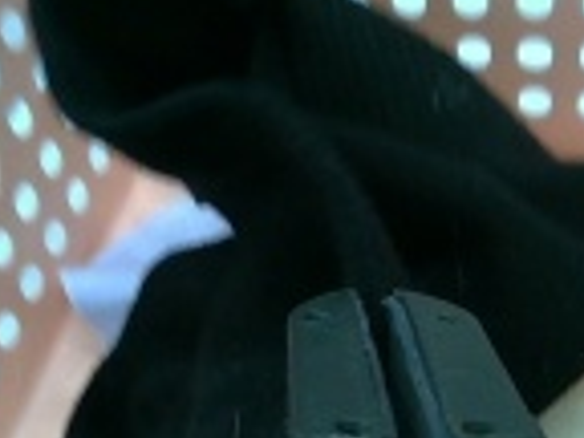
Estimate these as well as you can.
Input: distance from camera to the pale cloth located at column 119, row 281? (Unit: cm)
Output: approximately 22.7 centimeters
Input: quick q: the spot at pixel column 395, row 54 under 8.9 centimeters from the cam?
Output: no
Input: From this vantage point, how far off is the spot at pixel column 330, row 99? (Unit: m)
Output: approximately 0.187 meters
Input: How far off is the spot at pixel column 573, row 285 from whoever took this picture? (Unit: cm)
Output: approximately 15.3 centimeters
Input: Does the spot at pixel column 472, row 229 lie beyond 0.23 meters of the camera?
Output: no
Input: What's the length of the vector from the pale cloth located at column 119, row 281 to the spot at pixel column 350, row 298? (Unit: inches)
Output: approximately 4.7 inches
